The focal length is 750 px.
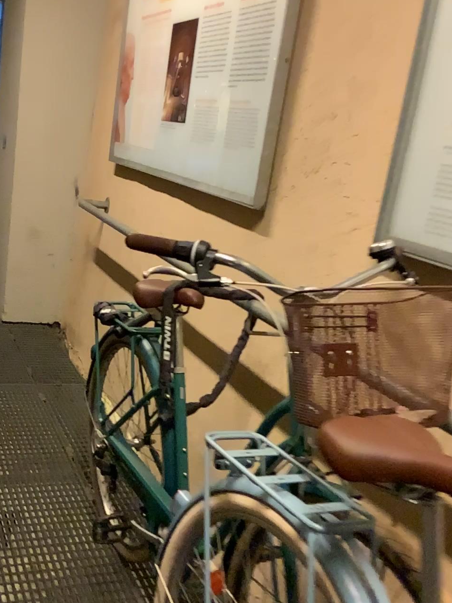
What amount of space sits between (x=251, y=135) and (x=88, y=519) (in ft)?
4.57

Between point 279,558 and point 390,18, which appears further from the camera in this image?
point 390,18

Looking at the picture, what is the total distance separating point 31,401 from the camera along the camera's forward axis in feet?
11.3

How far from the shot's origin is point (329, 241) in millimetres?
2063

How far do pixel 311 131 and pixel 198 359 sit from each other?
897 millimetres

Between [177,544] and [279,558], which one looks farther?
[177,544]

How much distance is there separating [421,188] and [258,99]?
3.05ft

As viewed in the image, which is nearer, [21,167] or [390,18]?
[390,18]

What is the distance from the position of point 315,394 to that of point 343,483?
1.10ft

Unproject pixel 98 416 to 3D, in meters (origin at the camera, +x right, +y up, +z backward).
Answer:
(-0.39, -0.35, -2.26)

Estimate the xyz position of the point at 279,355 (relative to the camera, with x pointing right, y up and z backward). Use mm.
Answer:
(165, -166, -2301)

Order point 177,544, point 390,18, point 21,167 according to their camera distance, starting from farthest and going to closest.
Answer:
point 21,167, point 390,18, point 177,544

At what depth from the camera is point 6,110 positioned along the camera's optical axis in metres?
4.69

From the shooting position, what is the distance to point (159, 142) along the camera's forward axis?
334 cm

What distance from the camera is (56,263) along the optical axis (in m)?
4.68

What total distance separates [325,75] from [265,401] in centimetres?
97

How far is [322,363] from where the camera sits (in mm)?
1222

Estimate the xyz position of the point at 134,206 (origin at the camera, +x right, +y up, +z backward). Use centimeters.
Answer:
(-45, 47, -373)

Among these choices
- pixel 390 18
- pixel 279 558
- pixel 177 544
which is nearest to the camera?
pixel 279 558

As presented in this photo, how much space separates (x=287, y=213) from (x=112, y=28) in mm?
2682

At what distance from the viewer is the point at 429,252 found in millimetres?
1632

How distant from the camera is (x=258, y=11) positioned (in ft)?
8.21

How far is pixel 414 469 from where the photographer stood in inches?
38.8
